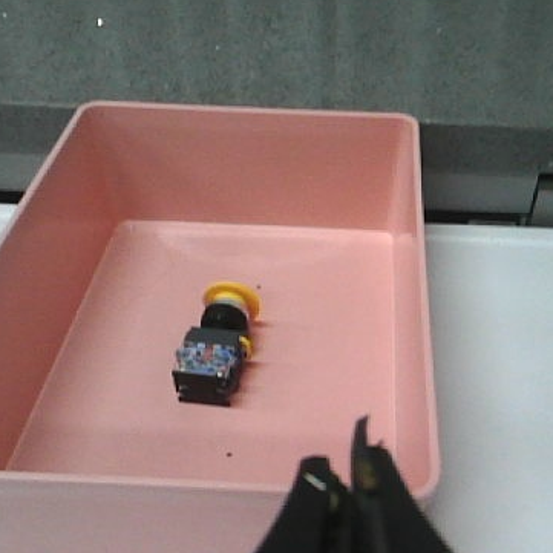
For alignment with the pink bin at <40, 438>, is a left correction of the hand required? Yep
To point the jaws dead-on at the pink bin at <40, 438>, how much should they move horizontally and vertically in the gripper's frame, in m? Left by 0.173 m / down by 0.154 m
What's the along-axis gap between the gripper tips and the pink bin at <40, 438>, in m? Approximately 0.282 m
